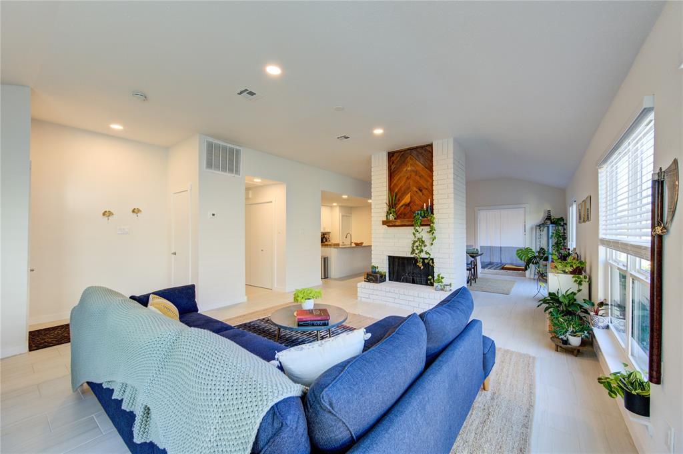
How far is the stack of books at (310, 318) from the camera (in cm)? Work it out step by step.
Endpoints: (295, 317), (329, 317)
Real span ≈ 32.9 cm
Span in pixels = 329 - 295 = 34 px
Focal length ≈ 280 px
Distance from the camera = focal length × real span / span in pixels = 280 × 32.9 / 34 = 270.9 cm
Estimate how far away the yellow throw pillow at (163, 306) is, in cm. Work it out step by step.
Endpoints: (148, 299), (179, 313)
Real span ≈ 29.0 cm
Span in pixels = √((179 - 148)² + (313 - 299)²) = 34 px
Distance from the camera = focal length × real span / span in pixels = 280 × 29.0 / 34 = 238.8 cm
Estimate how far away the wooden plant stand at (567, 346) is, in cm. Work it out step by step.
Endpoints: (552, 343), (587, 346)
Real span ≈ 36.6 cm
Span in pixels = √((587 - 552)² + (346 - 343)²) = 35 px
Distance from the camera = focal length × real span / span in pixels = 280 × 36.6 / 35 = 292.8 cm
